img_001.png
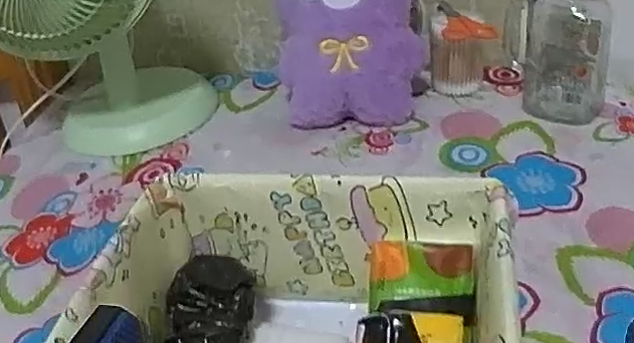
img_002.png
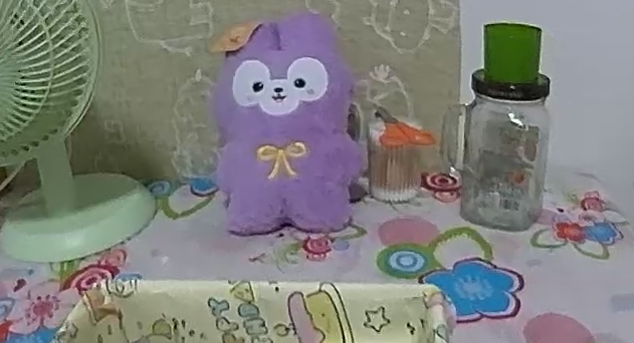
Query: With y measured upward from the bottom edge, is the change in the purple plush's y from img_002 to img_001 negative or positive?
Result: positive
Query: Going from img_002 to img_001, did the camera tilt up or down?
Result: down
